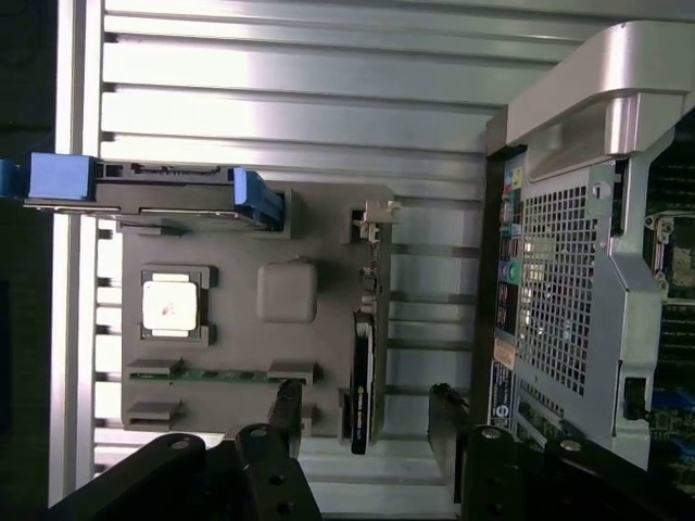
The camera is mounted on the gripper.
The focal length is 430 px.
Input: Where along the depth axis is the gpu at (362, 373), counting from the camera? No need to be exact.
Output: 28 cm.
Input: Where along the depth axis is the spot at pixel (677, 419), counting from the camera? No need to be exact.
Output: 35 cm.
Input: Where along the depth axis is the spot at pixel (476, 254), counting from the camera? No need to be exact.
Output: 36 cm.
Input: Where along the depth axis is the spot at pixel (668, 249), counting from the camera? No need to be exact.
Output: 34 cm.
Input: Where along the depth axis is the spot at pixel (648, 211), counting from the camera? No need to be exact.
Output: 34 cm.
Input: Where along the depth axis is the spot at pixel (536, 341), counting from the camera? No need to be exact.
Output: 27 cm.
